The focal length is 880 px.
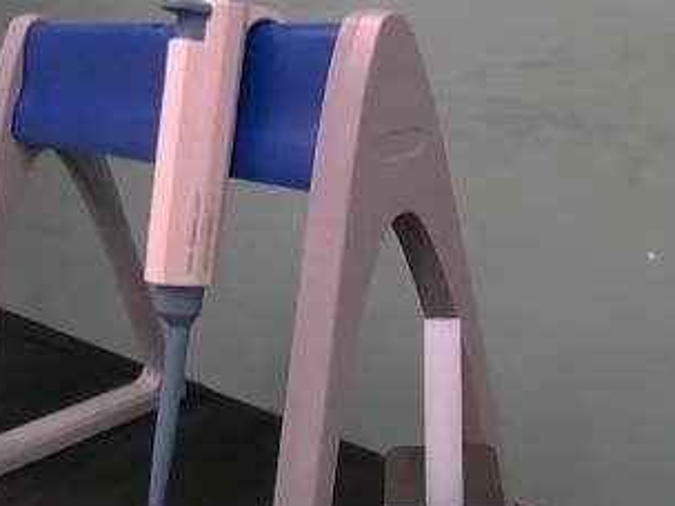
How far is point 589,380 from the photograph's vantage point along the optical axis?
751 mm

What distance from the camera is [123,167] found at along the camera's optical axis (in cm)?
111.5

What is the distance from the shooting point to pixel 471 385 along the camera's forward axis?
405mm

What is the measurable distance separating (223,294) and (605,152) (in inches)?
19.68

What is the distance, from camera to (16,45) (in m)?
0.51

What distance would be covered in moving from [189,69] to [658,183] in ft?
1.43

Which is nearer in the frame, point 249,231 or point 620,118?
point 620,118

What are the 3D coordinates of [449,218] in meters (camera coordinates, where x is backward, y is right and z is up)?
(-0.371, 0.048, 0.015)

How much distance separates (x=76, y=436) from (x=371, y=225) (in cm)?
33.1

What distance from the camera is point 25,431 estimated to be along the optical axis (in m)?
0.57

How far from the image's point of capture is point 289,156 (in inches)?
14.05

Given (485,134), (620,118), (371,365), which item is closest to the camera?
(620,118)

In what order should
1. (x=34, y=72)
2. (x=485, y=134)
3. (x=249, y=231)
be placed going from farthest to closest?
1. (x=249, y=231)
2. (x=485, y=134)
3. (x=34, y=72)

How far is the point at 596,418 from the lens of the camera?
2.484 feet

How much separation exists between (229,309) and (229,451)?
47.1cm

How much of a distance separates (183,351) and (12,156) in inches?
8.27

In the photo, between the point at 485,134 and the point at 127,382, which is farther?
the point at 485,134

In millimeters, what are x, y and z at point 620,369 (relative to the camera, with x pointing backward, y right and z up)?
(-729, 236, -96)

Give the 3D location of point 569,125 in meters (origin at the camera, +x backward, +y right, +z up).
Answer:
(-0.696, 0.189, 0.104)

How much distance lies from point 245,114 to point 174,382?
0.384ft

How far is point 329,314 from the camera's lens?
0.33m

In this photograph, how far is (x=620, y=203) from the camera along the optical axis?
2.252 ft

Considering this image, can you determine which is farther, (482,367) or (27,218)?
(27,218)
